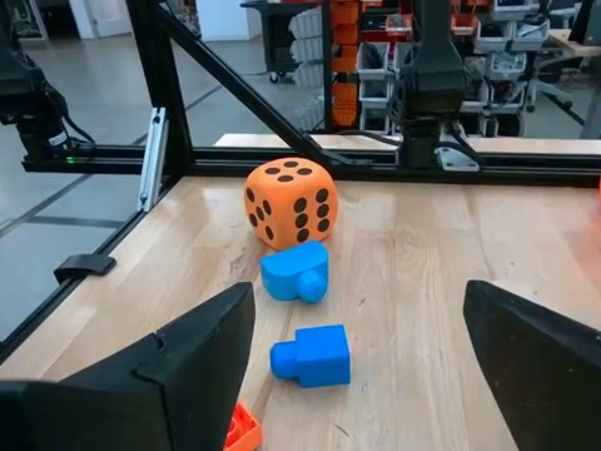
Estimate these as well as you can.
What's the distance to pixel column 483, row 208 from the camera position? No need to be exact. Answer: about 49 cm
what is distance of pixel column 243, row 432 to the camera
No need to be exact. Answer: about 25 cm
When you look at this photo, can you tell me which of the two, pixel column 396, row 407 or pixel column 120, row 237, is positioned farther away from the camera that took it? Answer: pixel column 120, row 237
Q: distance between pixel column 396, row 407 and pixel column 483, row 208? No need to be exact. Answer: about 30 cm
Which one is more in the foreground, pixel column 34, row 249 or pixel column 9, row 164? Answer: pixel column 34, row 249
